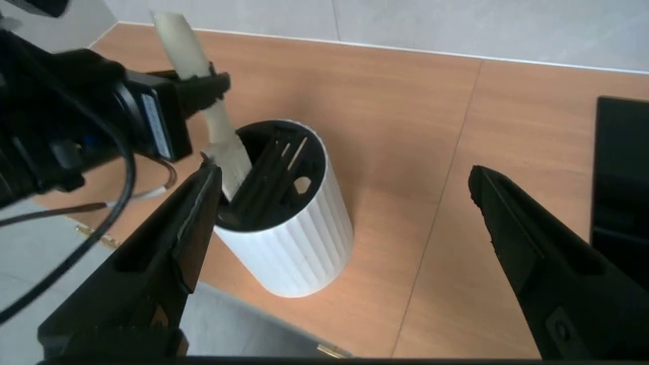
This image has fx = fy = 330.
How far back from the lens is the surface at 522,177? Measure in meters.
Roughly 0.500 meters from the viewpoint.
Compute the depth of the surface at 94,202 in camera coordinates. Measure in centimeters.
66.1 centimeters.
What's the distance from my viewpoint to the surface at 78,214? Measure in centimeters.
Depth: 64.9 centimeters.
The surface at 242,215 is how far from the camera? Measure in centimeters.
30.9 centimeters from the camera.
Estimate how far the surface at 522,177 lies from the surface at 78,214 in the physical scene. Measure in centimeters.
Best guess: 80.0 centimeters.
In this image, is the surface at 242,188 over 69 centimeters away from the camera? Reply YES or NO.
NO
